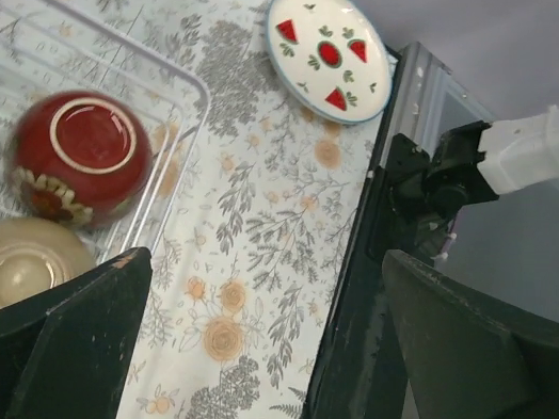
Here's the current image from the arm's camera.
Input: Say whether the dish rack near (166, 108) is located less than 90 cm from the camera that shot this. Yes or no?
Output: yes
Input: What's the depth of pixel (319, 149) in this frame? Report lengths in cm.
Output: 52.5 cm
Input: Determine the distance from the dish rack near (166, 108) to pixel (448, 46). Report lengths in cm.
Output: 48.6 cm
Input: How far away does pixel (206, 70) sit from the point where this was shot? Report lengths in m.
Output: 0.467 m
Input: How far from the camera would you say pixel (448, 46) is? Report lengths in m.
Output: 0.674 m
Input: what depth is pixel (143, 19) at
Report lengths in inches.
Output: 17.4 in
